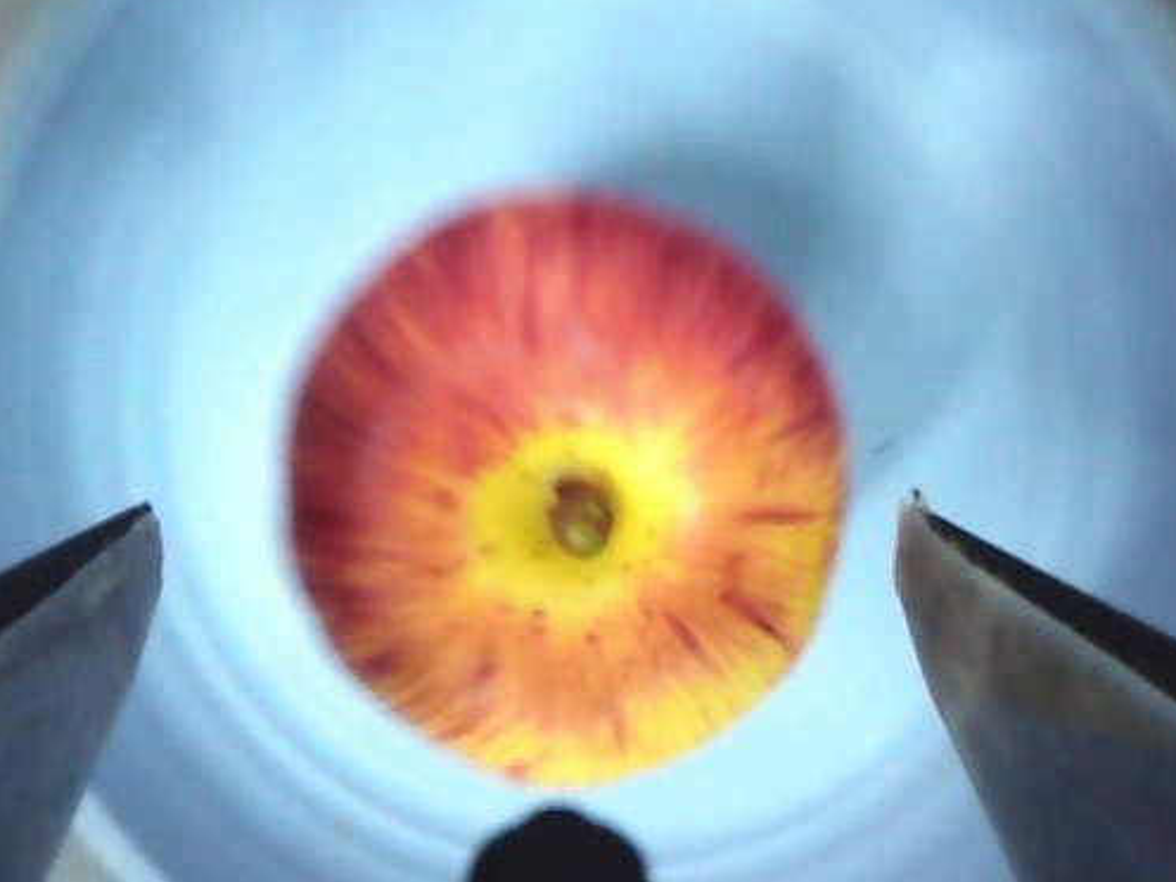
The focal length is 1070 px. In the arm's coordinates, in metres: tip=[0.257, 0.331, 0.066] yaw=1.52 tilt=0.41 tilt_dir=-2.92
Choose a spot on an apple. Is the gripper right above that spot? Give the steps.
Apple: at (570, 487)
Going straight down, the gripper lands at: (542, 534)
Offset right in the image ~ 0.006 m
Offset up in the image ~ 0.008 m
Image right, in the arm's axes = (cos(yaw), sin(yaw)) = (cos(1.52), sin(1.52)) = (0.051, 0.999)
Image up, in the arm's axes = (-sin(yaw), cos(yaw)) = (-0.999, 0.051)
Move = offset right * image right + offset up * image up = 0.006 * (0.051, 0.999) + 0.008 * (-0.999, 0.051) = (-0.008, 0.006) m
New position = tip + move = (0.257, 0.331) + (-0.008, 0.006) = (0.249, 0.337) m
Length of the move = sqrt((-0.008)**2 + 0.006**2) = 0.010 m
Lined up (within 0.02 m)? 0.010 < 0.02, so yes
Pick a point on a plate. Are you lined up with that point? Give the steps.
Plate: at (195, 74)
Going straight down, the gripper lands at: (542, 534)
Offset right in the image ~ -0.068 m
Offset up in the image ~ 0.072 m
Image right, in the arm's axes = (cos(yaw), sin(yaw)) = (cos(1.52), sin(1.52)) = (0.051, 0.999)
Image up, in the arm's axes = (-sin(yaw), cos(yaw)) = (-0.999, 0.051)
Move = offset right * image right + offset up * image up = -0.068 * (0.051, 0.999) + 0.072 * (-0.999, 0.051) = (-0.075, -0.064) m
New position = tip + move = (0.257, 0.331) + (-0.075, -0.064) = (0.182, 0.267) m
Length of the move = sqrt((-0.075)**2 + (-0.064)**2) = 0.099 m
Lined up (within 0.02 m)? 0.099 >= 0.02, so no
